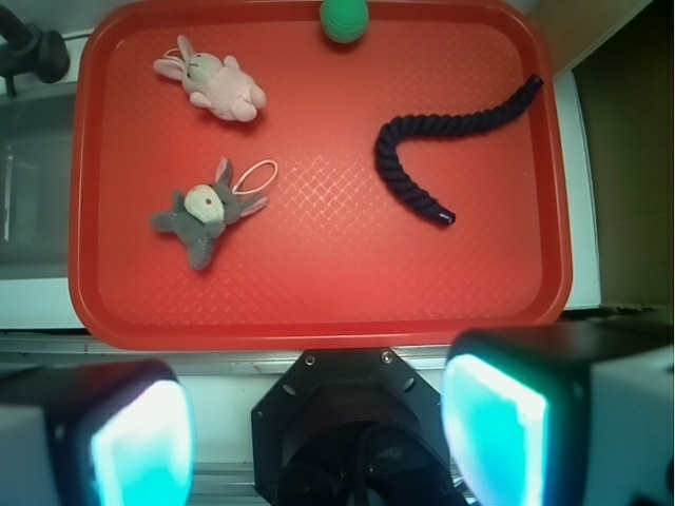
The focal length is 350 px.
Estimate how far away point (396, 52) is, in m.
0.300
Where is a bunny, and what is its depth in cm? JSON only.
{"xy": [216, 85], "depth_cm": 26.2}
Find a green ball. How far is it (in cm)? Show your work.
Pixel: (345, 17)
Edge pixels: (321, 22), (368, 22)
Size in pixels = 368 - 321 = 47 px
True size ~ 3.9 cm
Distance = focal length * true size / size in pixels = 350 * 3.9 / 47 = 29.0 cm
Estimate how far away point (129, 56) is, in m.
0.296
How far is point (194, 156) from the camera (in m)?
0.291
